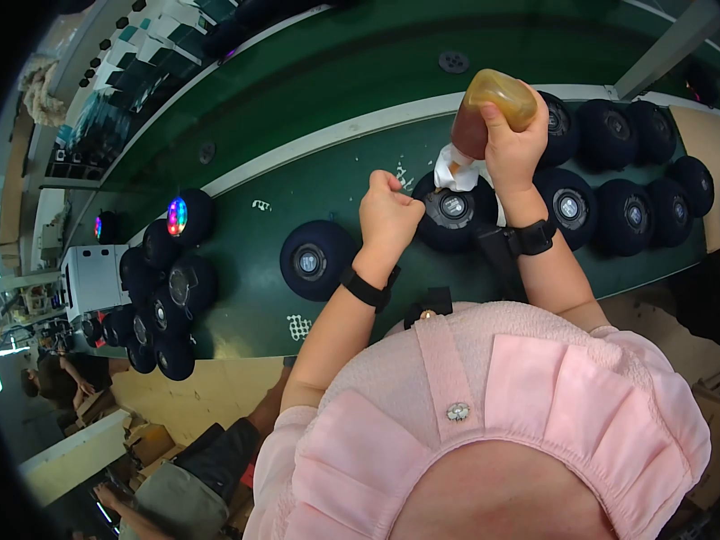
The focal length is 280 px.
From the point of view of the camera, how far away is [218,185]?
22.84 inches

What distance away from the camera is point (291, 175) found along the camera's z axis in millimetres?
529

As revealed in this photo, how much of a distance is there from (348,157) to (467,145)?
0.926ft

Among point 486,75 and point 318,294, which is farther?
point 318,294

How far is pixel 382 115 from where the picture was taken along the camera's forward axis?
0.461 m

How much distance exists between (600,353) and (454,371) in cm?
11.8

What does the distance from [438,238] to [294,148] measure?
34.6 cm

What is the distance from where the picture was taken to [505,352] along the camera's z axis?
17.6 cm

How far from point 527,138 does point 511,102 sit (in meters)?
0.044

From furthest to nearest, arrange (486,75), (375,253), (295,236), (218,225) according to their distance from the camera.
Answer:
(218,225), (295,236), (375,253), (486,75)

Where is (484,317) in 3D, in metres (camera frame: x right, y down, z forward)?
(0.103, 0.040, 0.212)

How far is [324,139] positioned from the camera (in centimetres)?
49.9

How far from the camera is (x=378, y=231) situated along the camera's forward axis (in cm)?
31.3

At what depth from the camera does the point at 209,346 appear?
654 millimetres

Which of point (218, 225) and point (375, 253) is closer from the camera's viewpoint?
point (375, 253)

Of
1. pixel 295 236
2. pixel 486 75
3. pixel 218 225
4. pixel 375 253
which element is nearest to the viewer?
pixel 486 75

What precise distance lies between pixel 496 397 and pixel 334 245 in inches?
12.96

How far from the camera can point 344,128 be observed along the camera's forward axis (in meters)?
0.486

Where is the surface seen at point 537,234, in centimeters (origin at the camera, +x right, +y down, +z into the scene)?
(19.5, -4.0, 25.9)

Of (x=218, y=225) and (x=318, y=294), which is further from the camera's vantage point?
(x=218, y=225)

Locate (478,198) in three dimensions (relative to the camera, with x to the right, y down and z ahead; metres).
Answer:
(0.163, -0.101, 0.352)

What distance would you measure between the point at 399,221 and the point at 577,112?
404mm

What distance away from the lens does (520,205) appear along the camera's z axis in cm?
25.4
